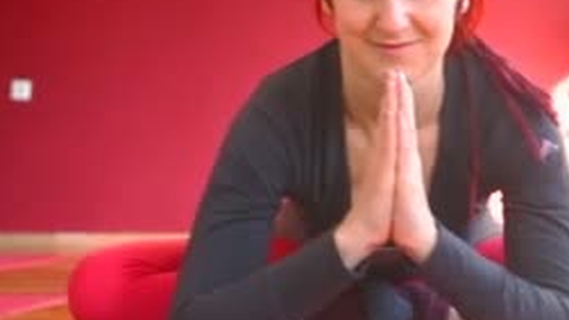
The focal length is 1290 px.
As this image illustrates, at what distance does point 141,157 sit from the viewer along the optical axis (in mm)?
6043

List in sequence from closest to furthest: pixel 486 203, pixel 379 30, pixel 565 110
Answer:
pixel 379 30 → pixel 486 203 → pixel 565 110

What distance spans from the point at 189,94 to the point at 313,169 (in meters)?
4.42

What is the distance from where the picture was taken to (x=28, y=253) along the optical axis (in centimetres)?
530

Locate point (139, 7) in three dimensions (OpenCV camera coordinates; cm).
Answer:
(-66, -70, 605)

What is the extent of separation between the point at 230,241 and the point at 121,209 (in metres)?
4.59

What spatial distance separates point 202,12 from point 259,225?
4.55m

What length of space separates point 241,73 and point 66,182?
0.95 m

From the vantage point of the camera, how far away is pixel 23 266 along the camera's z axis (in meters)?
4.30

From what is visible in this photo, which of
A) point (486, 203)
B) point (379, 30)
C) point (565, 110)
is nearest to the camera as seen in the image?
point (379, 30)

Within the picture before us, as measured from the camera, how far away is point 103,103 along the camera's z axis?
607 centimetres

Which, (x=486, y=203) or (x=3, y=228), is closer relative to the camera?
(x=486, y=203)

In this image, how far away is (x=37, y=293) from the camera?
10.3 ft

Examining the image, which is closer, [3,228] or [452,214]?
[452,214]

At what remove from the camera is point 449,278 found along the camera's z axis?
4.53 feet

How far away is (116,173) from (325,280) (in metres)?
4.73

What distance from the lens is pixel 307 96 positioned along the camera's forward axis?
5.29 ft

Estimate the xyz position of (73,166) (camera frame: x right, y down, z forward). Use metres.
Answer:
(-0.96, 0.03, 6.09)

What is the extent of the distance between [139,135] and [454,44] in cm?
452

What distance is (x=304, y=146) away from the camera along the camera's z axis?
161 cm

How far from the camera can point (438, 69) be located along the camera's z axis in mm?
1572

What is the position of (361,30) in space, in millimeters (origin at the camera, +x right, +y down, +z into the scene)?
(88, -147, 1466)

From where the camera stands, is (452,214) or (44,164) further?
(44,164)
